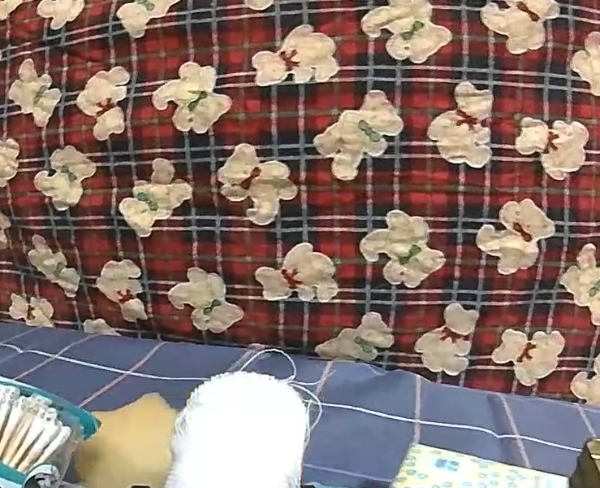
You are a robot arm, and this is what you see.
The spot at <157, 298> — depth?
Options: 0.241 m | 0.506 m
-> 0.506 m
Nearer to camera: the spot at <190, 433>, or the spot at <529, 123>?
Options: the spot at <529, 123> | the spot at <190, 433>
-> the spot at <190, 433>
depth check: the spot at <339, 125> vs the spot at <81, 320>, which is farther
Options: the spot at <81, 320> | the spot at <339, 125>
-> the spot at <81, 320>
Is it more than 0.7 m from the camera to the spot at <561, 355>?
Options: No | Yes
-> No
